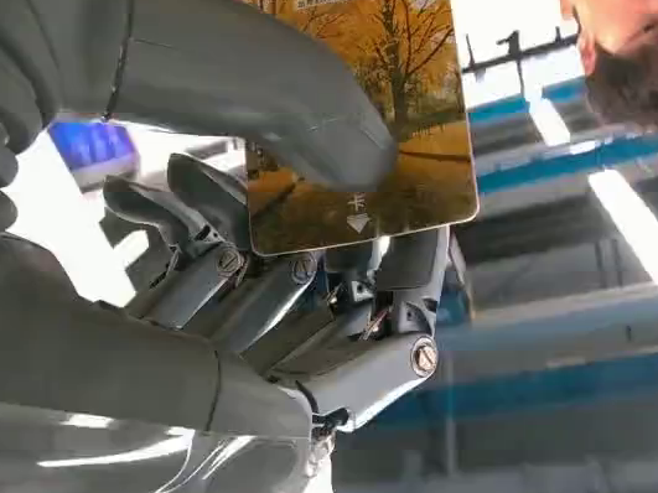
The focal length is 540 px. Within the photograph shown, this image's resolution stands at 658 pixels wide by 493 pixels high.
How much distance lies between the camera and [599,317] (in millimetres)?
2245

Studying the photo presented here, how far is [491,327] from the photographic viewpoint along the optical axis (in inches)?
95.66

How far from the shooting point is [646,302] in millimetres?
2124

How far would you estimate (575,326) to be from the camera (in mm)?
2313

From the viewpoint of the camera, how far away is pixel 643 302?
2.132 meters
